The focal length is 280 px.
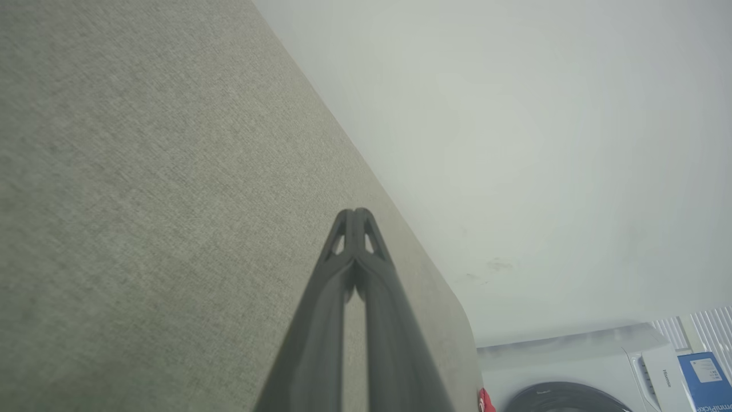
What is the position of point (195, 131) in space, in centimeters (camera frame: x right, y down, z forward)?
(-11.6, -4.4, 19.2)

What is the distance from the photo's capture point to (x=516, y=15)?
0.468 meters

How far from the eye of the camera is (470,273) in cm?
87.2

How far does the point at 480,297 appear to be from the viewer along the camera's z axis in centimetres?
94.3

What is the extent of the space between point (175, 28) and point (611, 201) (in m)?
0.899

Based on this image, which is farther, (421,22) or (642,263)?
(642,263)

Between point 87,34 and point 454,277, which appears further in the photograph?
point 454,277

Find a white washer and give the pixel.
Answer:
[572, 372]

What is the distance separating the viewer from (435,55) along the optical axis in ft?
1.700

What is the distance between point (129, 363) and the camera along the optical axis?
0.398 feet

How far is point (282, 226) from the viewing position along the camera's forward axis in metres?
0.227

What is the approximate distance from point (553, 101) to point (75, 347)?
2.314 ft

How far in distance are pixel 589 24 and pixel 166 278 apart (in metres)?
0.675

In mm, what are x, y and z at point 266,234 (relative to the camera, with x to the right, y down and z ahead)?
(-73, 30, 210)

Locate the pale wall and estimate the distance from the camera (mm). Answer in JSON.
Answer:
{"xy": [514, 142], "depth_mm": 604}

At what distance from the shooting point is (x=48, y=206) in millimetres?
114

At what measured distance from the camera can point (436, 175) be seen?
2.209 feet

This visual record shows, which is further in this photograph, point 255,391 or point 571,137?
point 571,137

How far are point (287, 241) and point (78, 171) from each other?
0.434 ft
